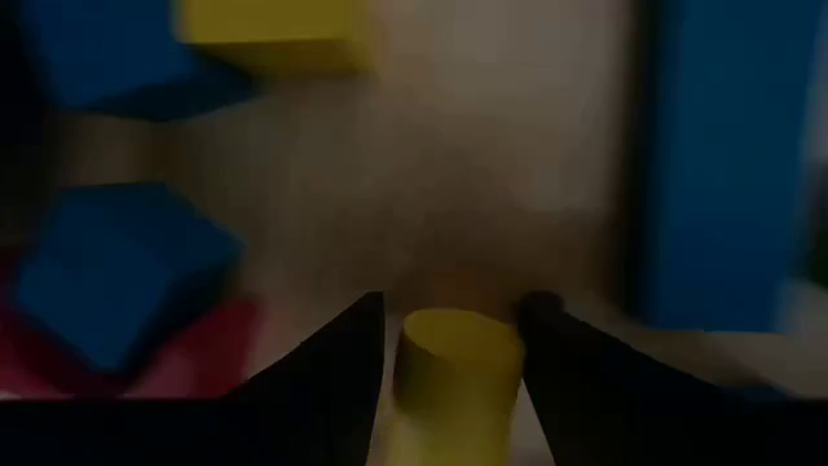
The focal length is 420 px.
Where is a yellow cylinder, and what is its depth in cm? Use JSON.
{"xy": [458, 369], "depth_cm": 8.2}
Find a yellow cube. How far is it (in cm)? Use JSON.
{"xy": [277, 36], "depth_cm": 7.1}
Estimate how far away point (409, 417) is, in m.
0.087
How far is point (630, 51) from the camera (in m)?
0.092
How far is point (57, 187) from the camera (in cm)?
11.2
